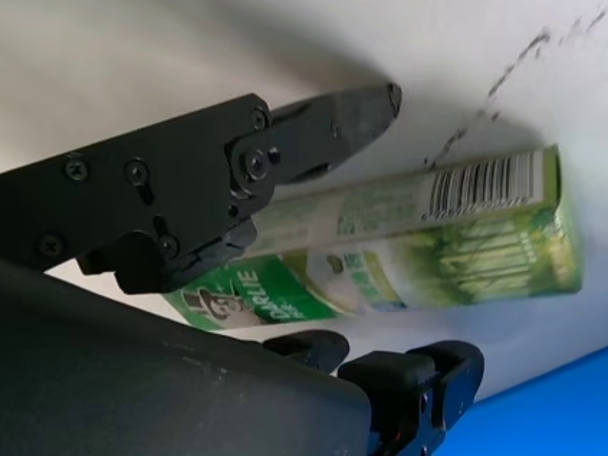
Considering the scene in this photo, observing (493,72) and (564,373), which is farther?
(564,373)

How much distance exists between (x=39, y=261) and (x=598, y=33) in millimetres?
121

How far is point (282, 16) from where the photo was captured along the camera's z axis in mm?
142

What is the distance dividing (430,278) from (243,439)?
0.310 feet

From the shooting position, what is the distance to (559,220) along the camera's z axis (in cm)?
13.4

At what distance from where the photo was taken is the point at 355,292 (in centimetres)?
16.9

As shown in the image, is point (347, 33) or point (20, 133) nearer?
point (347, 33)

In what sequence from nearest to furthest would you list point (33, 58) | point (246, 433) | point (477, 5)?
1. point (246, 433)
2. point (477, 5)
3. point (33, 58)

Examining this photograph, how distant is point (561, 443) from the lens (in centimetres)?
19.8

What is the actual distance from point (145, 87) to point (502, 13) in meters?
0.103

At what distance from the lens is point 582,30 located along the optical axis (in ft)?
0.405

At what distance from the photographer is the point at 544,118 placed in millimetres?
141

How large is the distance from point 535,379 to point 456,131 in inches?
5.21

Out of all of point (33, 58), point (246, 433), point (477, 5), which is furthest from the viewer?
point (33, 58)

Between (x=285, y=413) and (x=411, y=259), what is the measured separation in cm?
8.4

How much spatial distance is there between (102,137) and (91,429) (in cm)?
15.1

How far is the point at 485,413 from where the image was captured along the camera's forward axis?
0.817ft

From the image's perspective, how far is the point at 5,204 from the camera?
0.232 feet

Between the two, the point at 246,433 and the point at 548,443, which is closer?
the point at 246,433

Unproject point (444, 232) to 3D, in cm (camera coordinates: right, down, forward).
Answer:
(3.7, 0.1, 14.6)

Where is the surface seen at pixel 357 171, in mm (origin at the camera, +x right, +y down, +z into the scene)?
(16, -17, 172)

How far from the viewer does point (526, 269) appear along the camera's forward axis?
144mm

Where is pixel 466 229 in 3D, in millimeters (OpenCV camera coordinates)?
(42, 0, 143)
